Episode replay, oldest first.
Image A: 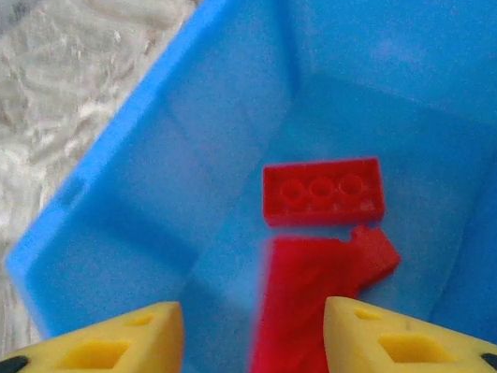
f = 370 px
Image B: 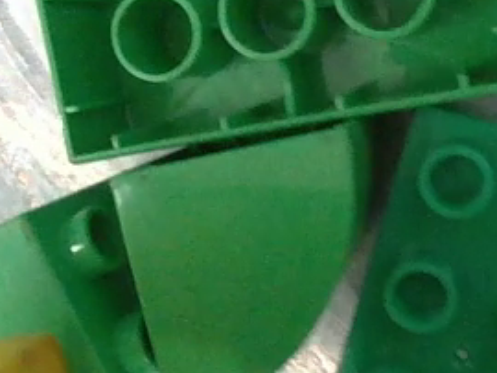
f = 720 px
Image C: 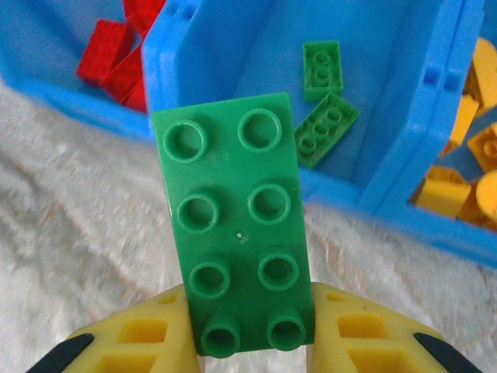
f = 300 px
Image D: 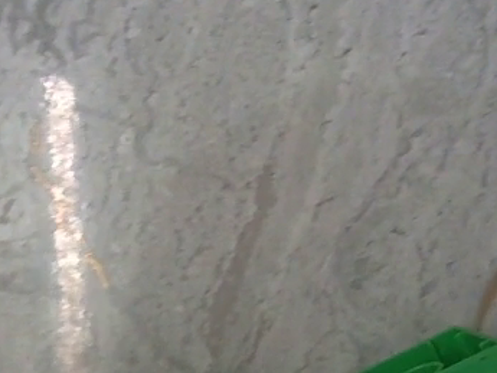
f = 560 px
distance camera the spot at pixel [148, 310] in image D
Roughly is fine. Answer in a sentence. Looking through the camera, the spot at pixel [148, 310] in image D is about 134mm away.
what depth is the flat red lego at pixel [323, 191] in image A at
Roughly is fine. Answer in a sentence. The z-distance from the camera to the flat red lego at pixel [323, 191] in image A is 199mm.
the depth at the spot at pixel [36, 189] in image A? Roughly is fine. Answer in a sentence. The spot at pixel [36, 189] in image A is at a depth of 276mm.
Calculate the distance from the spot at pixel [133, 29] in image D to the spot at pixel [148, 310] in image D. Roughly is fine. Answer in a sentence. Taking depth into account, the spot at pixel [133, 29] in image D and the spot at pixel [148, 310] in image D are 71mm apart.
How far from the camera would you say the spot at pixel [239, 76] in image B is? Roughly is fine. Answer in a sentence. The distance from the camera to the spot at pixel [239, 76] in image B is 113mm.
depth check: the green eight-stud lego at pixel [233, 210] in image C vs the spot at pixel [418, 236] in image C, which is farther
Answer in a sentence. For the green eight-stud lego at pixel [233, 210] in image C versus the spot at pixel [418, 236] in image C, the deeper object is the spot at pixel [418, 236] in image C.
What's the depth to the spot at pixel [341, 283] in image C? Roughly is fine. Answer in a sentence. From the lens, the spot at pixel [341, 283] in image C is about 241mm away.
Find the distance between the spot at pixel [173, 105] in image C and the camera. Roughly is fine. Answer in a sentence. Along the camera's viewing axis, the spot at pixel [173, 105] in image C is 196mm out.
